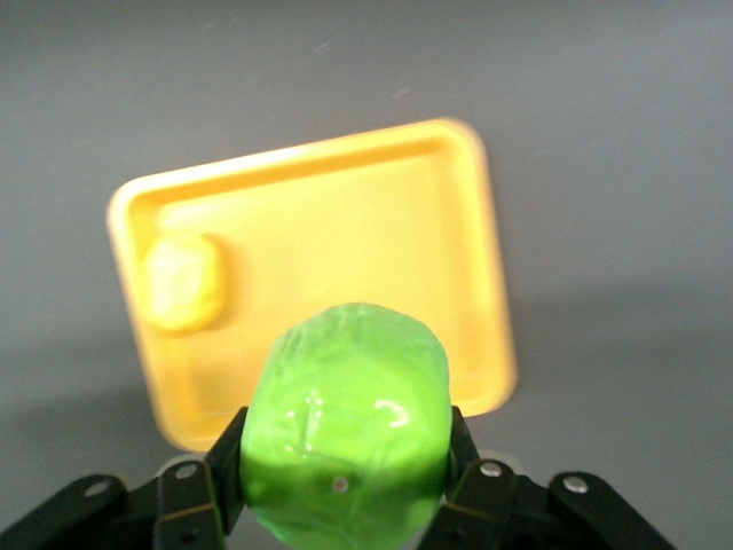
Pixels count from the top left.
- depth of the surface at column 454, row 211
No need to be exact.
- 394mm
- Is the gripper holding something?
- Yes, it is.
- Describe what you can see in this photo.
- A black gripper holds a shiny, rounded green object in front of the camera. Behind it, a yellow tray with rounded corners lies on a plain grey surface, with a small yellow lump near its left side.
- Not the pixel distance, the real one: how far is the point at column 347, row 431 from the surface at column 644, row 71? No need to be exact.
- 417mm
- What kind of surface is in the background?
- A plain grey surface
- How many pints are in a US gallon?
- There are eight pints in a US gallon.
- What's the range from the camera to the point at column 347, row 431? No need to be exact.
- 110mm
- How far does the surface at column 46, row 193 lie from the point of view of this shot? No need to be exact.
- 413mm
